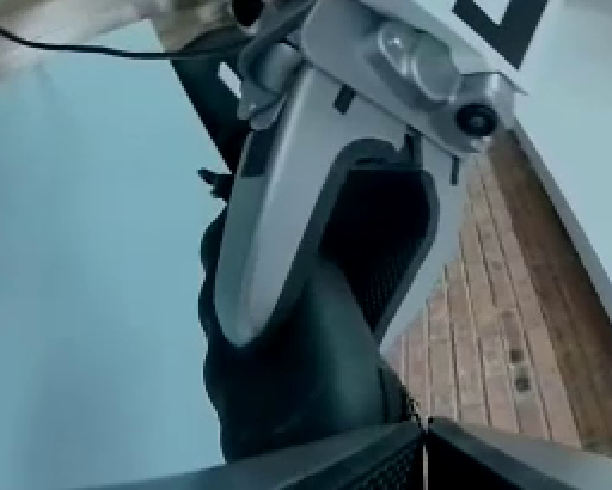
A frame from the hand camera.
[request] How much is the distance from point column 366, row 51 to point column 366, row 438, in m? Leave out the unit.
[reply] 0.112
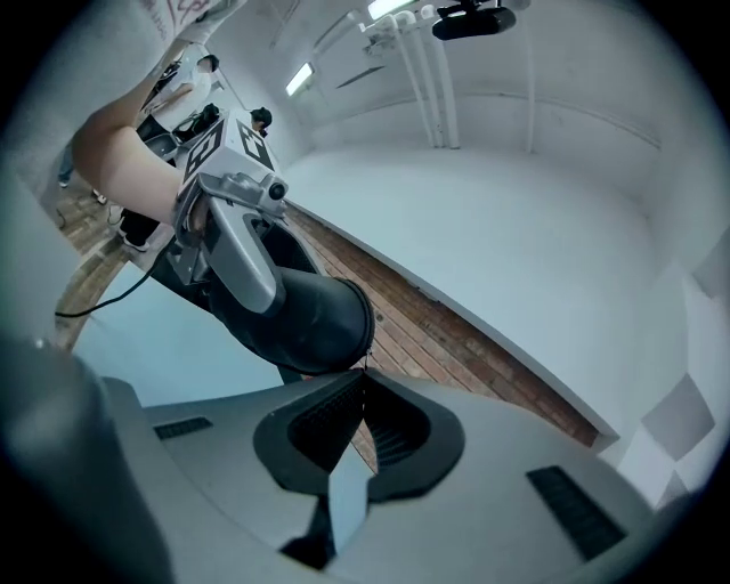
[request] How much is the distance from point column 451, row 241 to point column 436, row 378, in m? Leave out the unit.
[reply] 0.623
